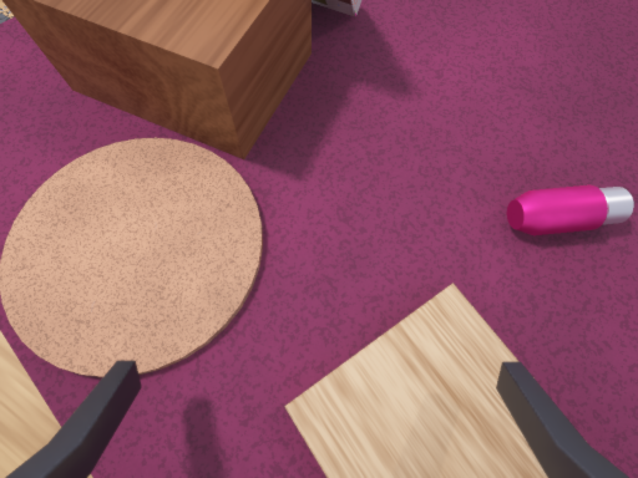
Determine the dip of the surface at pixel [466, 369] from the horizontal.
0°

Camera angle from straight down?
22°

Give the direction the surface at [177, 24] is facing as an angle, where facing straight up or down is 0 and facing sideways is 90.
0°

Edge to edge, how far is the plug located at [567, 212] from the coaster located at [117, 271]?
10.0 centimetres

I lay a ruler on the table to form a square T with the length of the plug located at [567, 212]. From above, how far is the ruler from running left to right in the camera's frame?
81°

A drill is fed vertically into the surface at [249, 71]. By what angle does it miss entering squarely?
90°

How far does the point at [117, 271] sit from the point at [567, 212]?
16.9 centimetres

